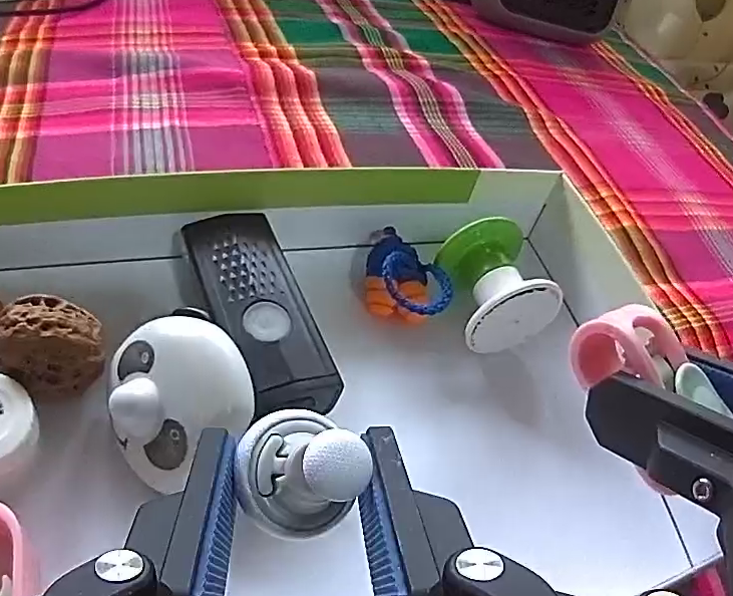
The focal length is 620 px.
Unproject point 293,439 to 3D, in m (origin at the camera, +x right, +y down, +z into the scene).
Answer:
(-0.013, 0.026, 0.112)

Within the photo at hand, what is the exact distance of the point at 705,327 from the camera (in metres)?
0.24

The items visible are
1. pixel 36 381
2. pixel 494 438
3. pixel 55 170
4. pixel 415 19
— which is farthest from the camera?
pixel 415 19

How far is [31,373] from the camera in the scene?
0.14 metres

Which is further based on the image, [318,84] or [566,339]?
[318,84]

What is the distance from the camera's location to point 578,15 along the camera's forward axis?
39.4cm

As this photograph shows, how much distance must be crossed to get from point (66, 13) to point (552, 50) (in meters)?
0.32

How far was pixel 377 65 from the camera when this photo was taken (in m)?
0.32

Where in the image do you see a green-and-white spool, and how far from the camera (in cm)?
(496, 276), 18.7 cm

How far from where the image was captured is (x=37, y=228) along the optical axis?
166 millimetres

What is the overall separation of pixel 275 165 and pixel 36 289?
10.8 cm

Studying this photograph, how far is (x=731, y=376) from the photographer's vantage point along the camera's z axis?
129 millimetres

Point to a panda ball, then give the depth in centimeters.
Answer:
(180, 386), 13.8 centimeters

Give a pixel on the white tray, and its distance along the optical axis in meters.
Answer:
(506, 502), 0.167 meters

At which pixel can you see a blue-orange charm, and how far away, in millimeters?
(401,283), 195 millimeters

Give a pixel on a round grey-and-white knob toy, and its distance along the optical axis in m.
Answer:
[303, 479], 0.106 m

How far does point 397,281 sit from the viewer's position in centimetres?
19.4

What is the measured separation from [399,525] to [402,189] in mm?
134

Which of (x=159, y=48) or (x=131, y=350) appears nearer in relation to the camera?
(x=131, y=350)

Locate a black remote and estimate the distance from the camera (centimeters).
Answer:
(261, 301), 16.4 centimeters

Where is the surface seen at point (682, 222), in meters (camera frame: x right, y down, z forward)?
(0.166, -0.038, 0.291)

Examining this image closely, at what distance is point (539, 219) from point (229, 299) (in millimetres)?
131

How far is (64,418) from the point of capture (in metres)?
0.15
